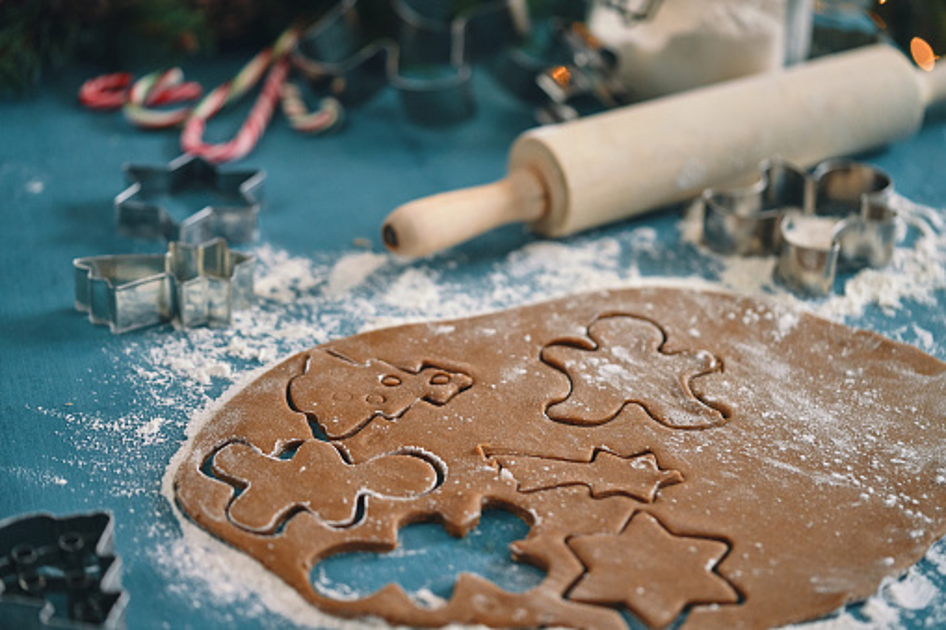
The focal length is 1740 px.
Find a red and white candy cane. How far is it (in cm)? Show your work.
Location: (233, 95)
Edge pixels: (197, 155), (298, 32)
Apparent size = sqrt((298 - 197)^2 + (155 - 32)^2) = 159 px
Physical size: about 8.2 cm
Depth = focal length * physical size / apparent size = 1740 * 8.2 / 159 = 89.7 cm
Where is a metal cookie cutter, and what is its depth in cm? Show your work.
Location: (807, 222)
Edge pixels: (703, 222), (894, 222)
Apparent size = 894 - 703 = 191 px
Physical size: about 8.8 cm
Depth = focal length * physical size / apparent size = 1740 * 8.8 / 191 = 80.2 cm
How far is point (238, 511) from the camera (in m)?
0.631
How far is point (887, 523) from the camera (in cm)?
63.5
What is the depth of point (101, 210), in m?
0.824
